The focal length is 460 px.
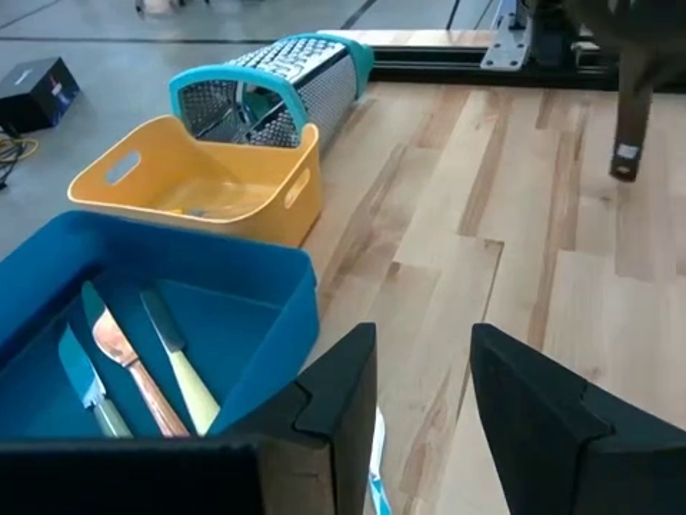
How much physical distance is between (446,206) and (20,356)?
15.07 inches

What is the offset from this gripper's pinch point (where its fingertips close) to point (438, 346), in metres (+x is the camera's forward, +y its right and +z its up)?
(0.219, 0.049, -0.044)

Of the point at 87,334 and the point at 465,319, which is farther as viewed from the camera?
the point at 87,334

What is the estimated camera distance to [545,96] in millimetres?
534

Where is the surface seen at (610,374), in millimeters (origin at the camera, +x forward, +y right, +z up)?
(286, 175, -76)

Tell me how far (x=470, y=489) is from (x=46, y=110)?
318.5cm

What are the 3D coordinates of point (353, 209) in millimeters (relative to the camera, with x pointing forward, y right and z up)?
(454, 12, 47)

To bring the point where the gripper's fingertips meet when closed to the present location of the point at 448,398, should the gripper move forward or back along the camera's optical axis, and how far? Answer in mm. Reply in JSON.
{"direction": "forward", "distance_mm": 190}

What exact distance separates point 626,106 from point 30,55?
175.69 inches

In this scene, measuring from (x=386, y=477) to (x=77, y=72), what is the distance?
3.88 m

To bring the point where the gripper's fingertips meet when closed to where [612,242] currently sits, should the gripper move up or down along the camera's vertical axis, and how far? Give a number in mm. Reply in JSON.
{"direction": "up", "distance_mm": 32}

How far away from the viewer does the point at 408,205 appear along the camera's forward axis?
0.44 metres

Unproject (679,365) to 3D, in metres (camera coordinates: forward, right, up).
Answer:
(0.280, 0.219, -0.070)

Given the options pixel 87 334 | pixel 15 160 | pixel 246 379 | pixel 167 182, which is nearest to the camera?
pixel 246 379

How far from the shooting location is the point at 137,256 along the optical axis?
0.42 metres

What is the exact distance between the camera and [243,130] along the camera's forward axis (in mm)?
488

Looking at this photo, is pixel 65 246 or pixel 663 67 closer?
pixel 663 67

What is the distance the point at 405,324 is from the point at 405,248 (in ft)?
0.27

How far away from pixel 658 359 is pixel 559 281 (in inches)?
3.43

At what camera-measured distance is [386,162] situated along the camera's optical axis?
1.636 ft

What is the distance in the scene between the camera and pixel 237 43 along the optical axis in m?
3.24

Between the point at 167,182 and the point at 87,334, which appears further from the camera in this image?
the point at 167,182

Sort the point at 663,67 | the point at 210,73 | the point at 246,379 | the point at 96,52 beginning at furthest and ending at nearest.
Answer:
the point at 96,52 > the point at 210,73 > the point at 246,379 > the point at 663,67

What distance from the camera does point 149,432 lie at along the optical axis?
1.053 ft

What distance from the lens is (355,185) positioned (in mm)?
480

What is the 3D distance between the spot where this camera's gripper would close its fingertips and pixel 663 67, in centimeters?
19.6

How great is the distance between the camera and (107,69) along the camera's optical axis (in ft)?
10.83
